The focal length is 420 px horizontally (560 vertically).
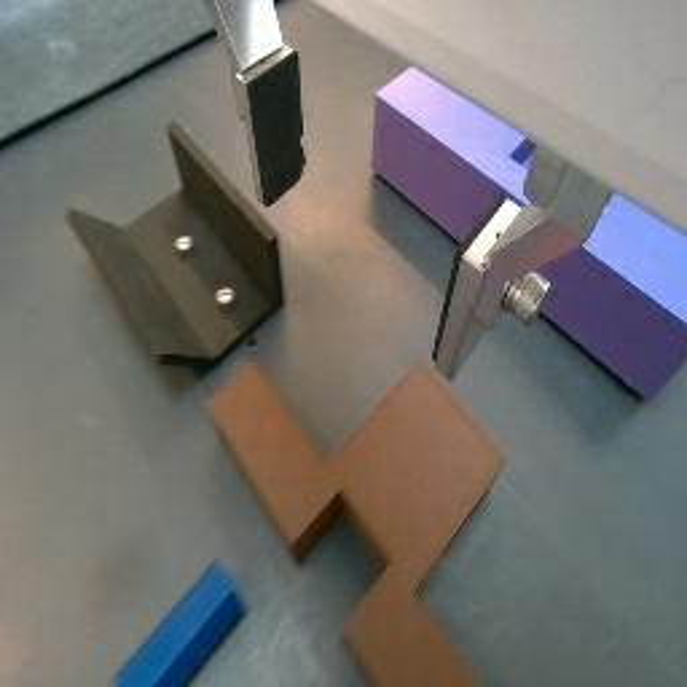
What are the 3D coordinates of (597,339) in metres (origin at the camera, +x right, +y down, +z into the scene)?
(0.161, -0.002, 0.256)

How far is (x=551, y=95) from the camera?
0.06m

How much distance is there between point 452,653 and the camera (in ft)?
0.56

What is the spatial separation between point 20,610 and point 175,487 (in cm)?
8.1

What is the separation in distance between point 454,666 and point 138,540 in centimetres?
16.1

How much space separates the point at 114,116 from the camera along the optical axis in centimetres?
38.1

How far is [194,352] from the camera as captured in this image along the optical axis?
24.9 centimetres

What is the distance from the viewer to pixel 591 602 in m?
0.21

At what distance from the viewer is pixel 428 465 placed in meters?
0.20

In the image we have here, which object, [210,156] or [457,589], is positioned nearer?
[457,589]

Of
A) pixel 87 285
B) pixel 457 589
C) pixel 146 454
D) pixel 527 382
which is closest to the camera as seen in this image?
pixel 457 589

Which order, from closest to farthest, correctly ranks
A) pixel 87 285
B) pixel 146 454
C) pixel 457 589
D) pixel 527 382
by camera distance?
pixel 457 589 → pixel 146 454 → pixel 527 382 → pixel 87 285

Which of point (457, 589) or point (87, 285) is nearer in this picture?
point (457, 589)

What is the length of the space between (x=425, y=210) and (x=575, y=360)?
131 millimetres

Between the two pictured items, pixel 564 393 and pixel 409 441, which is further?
pixel 564 393

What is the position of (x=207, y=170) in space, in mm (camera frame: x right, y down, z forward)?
(-84, -85, 274)

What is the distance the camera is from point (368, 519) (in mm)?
194

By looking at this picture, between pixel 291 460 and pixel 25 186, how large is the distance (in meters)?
0.30

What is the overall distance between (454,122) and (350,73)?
166 millimetres

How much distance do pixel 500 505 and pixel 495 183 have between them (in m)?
0.15

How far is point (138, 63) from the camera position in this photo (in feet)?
1.32

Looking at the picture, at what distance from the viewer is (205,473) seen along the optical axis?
0.23 m

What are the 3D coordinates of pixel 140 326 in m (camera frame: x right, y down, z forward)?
(-0.108, -0.007, 0.232)
